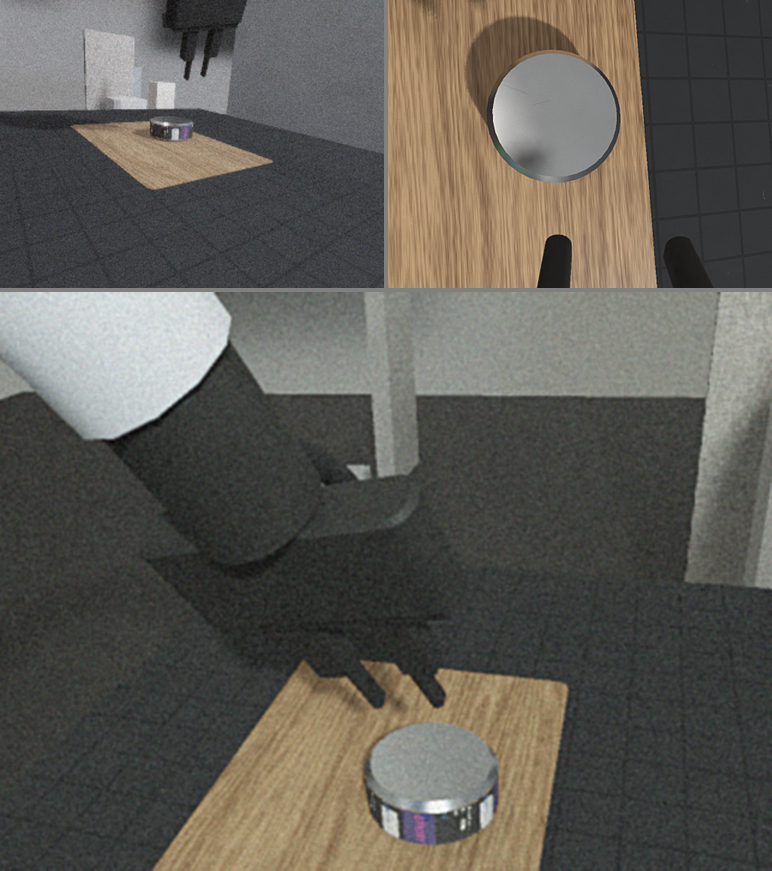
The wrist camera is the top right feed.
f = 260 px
From the lens, the can at <553, 116> is about 0.160 m away.
Looking through the camera, the point at <434, 224> is about 0.176 m away.
The 3D distance between the point at <452, 207> and the can at <553, 116> comes to 0.095 m.
Along the camera's viewing axis, the point at <531, 37> is 0.195 m out.
